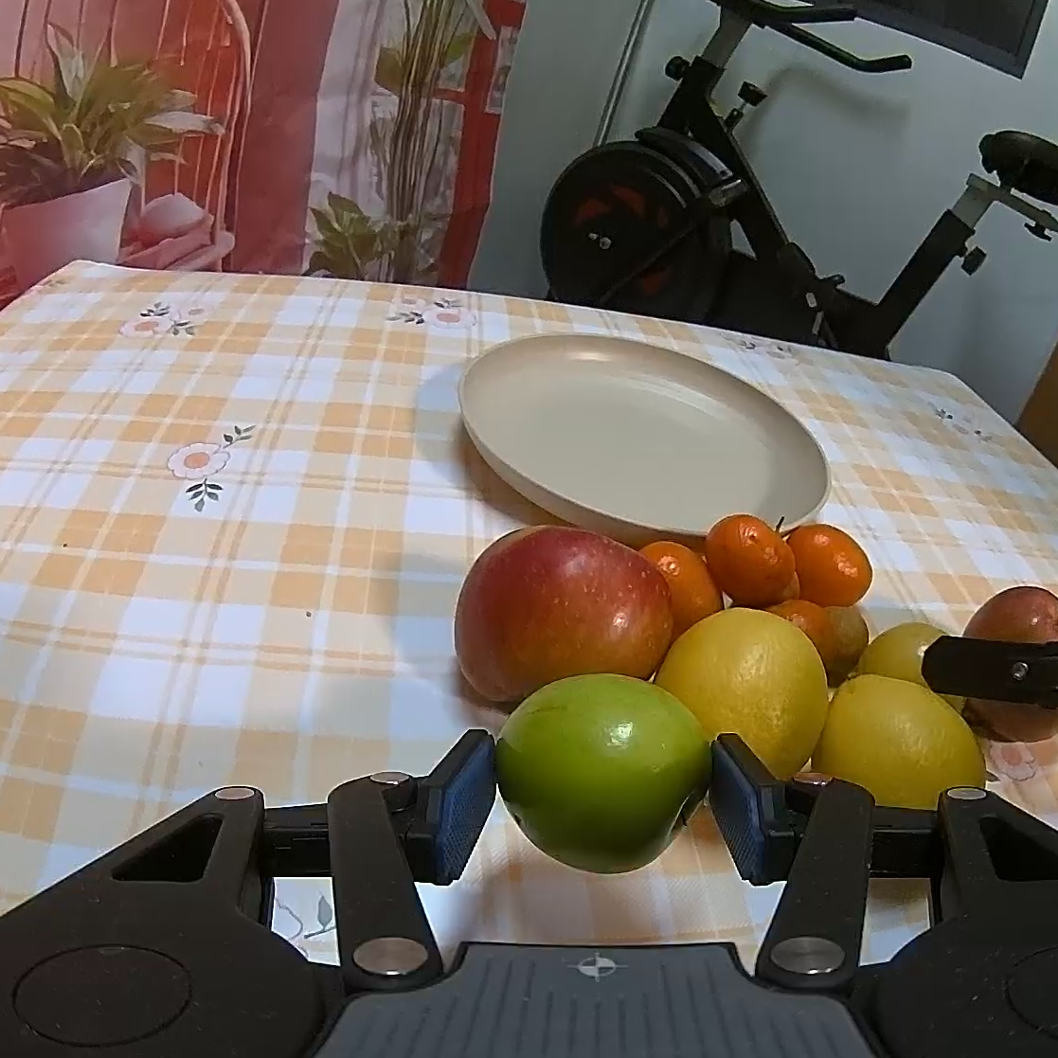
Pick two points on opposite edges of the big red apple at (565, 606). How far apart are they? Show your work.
Actual size ~ 6.6 cm
Opposite edges: (454, 626), (668, 589)
Size in pixels = sqrt((668 - 454)**2 + (626 - 589)**2) = 217 px
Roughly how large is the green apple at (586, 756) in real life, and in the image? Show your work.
Actual size ~ 4.1 cm
Opposite edges: (519, 706), (679, 827)
Size in pixels = sqrt((679 - 519)**2 + (827 - 706)**2) = 201 px
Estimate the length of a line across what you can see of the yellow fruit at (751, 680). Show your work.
Actual size ~ 5.3 cm
Opposite edges: (678, 638), (823, 722)
Size in pixels = sqrt((823 - 678)**2 + (722 - 638)**2) = 168 px
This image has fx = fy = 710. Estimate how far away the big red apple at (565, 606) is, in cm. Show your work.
Distance from the camera = focal length * actual size / size in pixels = 710 * 6.6 / 217 = 21.6 cm
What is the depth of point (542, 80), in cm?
131.4
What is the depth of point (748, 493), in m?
0.36
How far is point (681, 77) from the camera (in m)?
1.15
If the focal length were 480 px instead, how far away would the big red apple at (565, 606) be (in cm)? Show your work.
Distance from the camera = focal length * actual size / size in pixels = 480 * 6.6 / 217 = 14.6 cm
